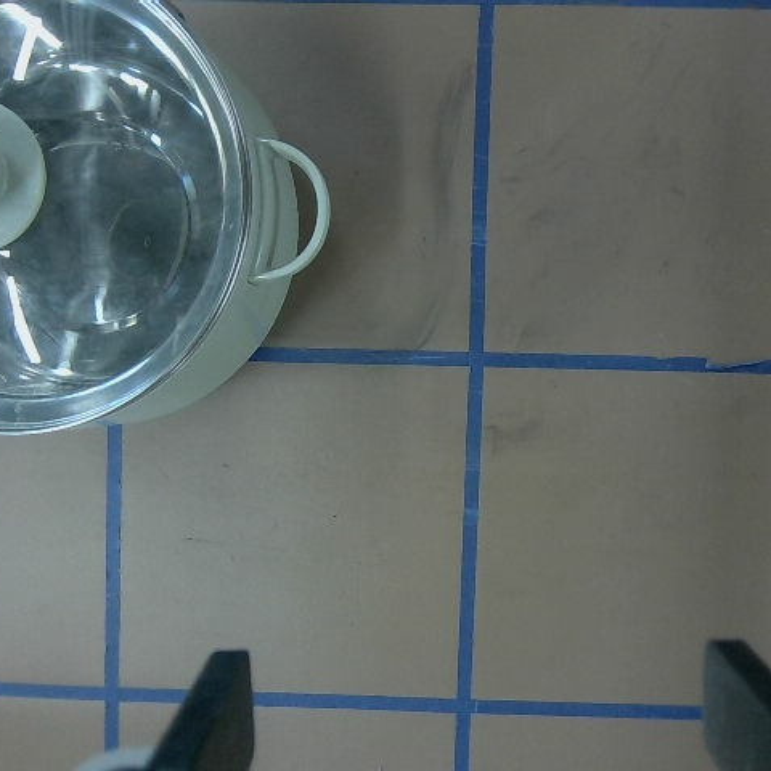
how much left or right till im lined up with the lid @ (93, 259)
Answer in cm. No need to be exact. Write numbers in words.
Left: eighteen centimetres
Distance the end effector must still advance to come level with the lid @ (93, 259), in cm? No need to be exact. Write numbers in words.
Twenty-four centimetres
